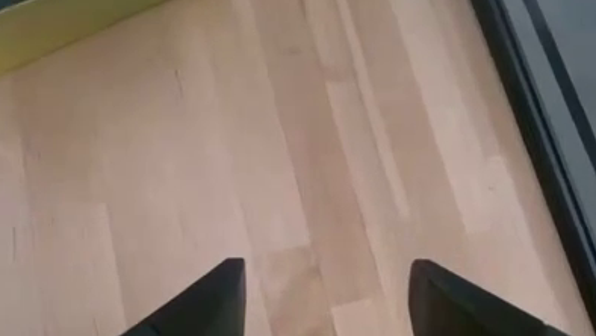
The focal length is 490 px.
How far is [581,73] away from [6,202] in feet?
7.310

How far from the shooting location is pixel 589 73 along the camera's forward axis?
2.065 metres

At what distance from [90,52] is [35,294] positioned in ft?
0.598

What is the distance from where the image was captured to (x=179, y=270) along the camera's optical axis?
1.097 ft

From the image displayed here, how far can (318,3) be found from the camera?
0.467 m

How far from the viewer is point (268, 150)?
0.393 m

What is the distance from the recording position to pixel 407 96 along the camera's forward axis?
1.518 ft

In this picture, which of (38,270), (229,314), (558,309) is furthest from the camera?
(558,309)

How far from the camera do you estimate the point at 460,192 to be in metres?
0.442

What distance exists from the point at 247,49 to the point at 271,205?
137 mm

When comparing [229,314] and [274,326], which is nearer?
[229,314]

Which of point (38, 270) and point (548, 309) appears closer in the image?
point (38, 270)

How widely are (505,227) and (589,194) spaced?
105 millimetres

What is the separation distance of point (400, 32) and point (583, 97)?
1.836 m

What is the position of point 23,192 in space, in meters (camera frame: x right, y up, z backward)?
(-0.182, -0.017, -0.318)

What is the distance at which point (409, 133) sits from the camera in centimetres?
44.7

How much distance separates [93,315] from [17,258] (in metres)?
0.060

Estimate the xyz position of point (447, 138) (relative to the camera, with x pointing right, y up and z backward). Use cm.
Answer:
(13.7, 2.6, -46.0)

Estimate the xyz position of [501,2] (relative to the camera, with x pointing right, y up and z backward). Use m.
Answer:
(0.214, 0.173, -0.538)

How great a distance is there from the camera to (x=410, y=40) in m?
0.490

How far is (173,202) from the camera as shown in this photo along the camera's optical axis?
0.351 metres

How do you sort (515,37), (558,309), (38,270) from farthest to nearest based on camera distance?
(515,37)
(558,309)
(38,270)
